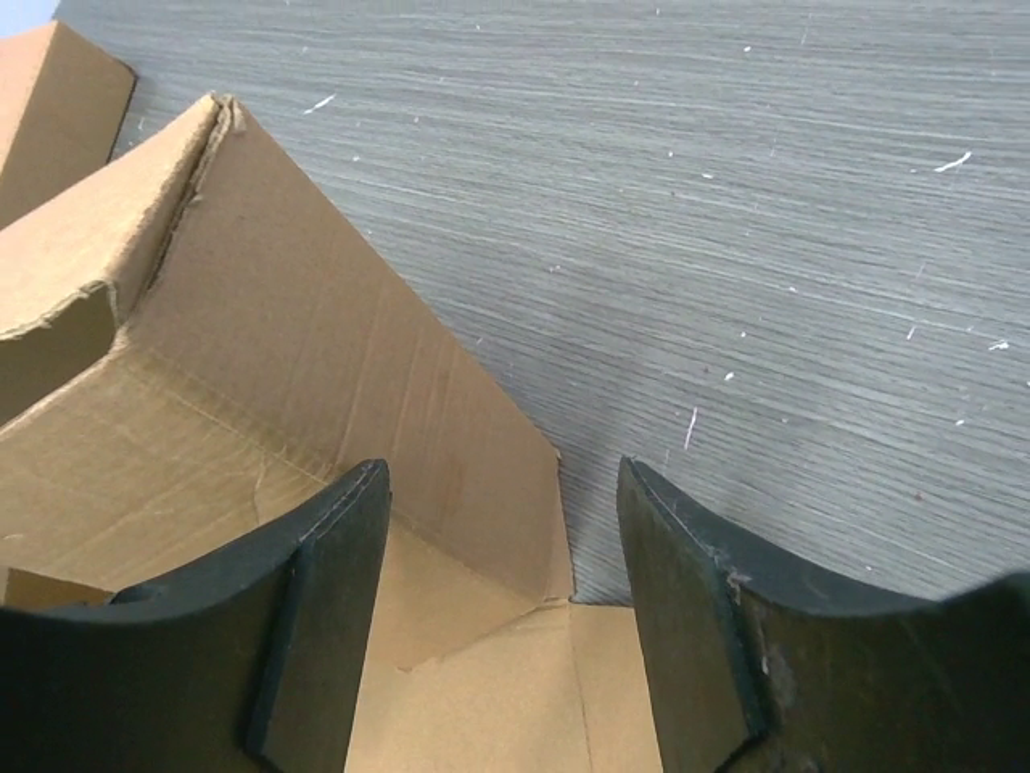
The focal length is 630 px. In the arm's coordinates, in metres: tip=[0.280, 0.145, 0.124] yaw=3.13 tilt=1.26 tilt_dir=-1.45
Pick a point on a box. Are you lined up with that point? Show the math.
Box: pixel (213, 347)
Where the gripper would land, going straight down: (613, 532)
Gap right in the image ≈ -0.030 m
Gap up in the image ≈ 0.012 m
Image right, in the arm's axes = (cos(yaw), sin(yaw)) = (cos(3.13), sin(3.13)) = (-1.000, 0.012)
Image up, in the arm's axes = (-sin(yaw), cos(yaw)) = (-0.012, -1.000)
Move = gap right × image right + gap up × image up = -0.030 × (-1.000, 0.012) + 0.012 × (-0.012, -1.000) = (0.030, -0.012) m
Goal = tip + move = (0.280, 0.145) + (0.030, -0.012) = (0.310, 0.133) m
Distance to move = √(0.030² + (-0.012)²) = 0.032 m
Lined up (within 0.02 m)? 0.032 ≥ 0.02, so no
